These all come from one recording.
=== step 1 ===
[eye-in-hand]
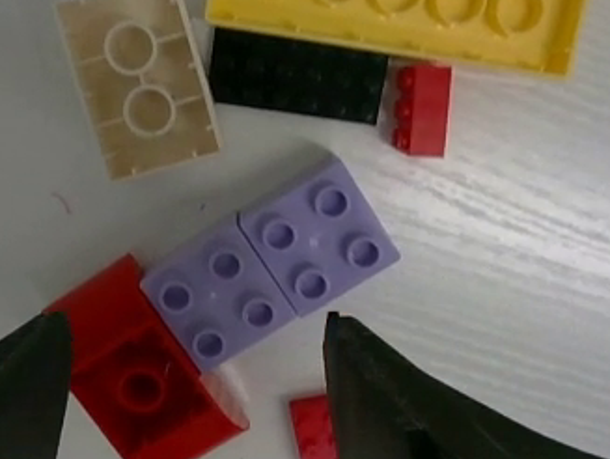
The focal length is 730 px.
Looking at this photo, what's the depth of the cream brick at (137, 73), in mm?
179
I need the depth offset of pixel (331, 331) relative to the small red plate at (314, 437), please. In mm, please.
-81
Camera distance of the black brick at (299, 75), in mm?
198
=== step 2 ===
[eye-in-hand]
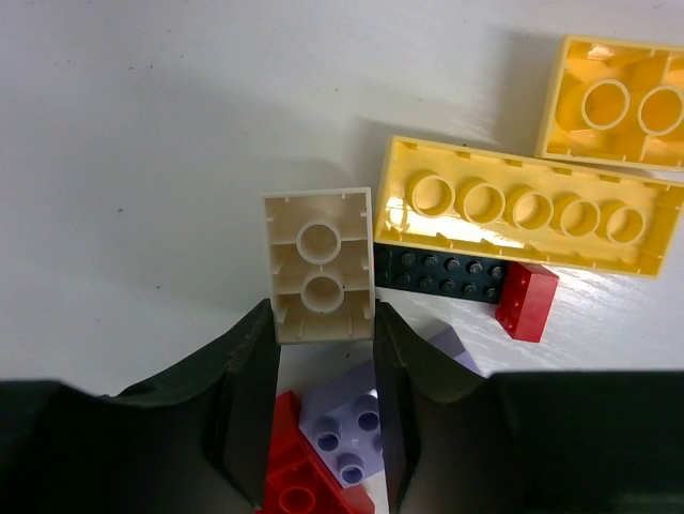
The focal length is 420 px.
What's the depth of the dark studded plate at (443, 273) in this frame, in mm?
143
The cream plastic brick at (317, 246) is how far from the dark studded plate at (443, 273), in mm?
46
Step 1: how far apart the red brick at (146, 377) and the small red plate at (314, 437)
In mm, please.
56
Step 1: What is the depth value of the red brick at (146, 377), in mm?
198
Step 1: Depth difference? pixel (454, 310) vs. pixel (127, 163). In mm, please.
33
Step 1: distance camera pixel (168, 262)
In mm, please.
194
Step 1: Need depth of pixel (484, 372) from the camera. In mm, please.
225
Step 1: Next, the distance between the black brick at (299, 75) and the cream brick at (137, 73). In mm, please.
44
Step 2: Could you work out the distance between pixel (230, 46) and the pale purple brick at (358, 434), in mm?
132
